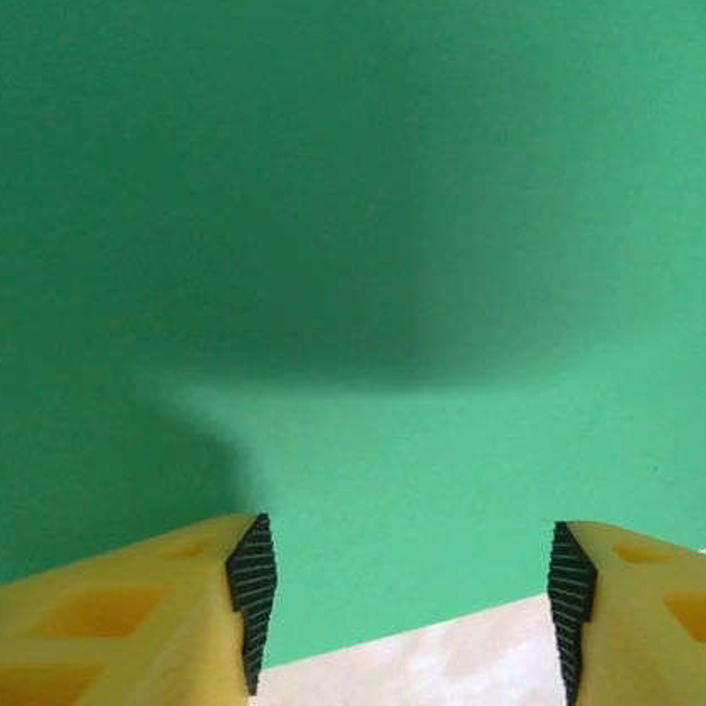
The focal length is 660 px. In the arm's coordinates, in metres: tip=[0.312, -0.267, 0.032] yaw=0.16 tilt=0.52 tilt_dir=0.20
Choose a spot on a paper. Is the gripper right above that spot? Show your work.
Paper: pixel (385, 202)
Going straight down, the gripper lands at: (360, 479)
Offset right in the picture ≈ 0.005 m
Offset up in the picture ≈ 0.046 m
Picture right, in the arm's axes = (cos(yaw), sin(yaw)) = (cos(0.16), sin(0.16)) = (0.987, 0.159)
Picture up, in the arm's axes = (-sin(yaw), cos(yaw)) = (-0.159, 0.987)
Move = offset right × picture right + offset up × picture up = 0.005 × (0.987, 0.159) + 0.046 × (-0.159, 0.987) = (-0.002, 0.046) m
Goal = tip + move = (0.312, -0.267) + (-0.002, 0.046) = (0.310, -0.221) m
Length of the move = √((-0.002)² + 0.046²) = 0.046 m
Lined up (within 0.02 m)? 0.046 ≥ 0.02, so no
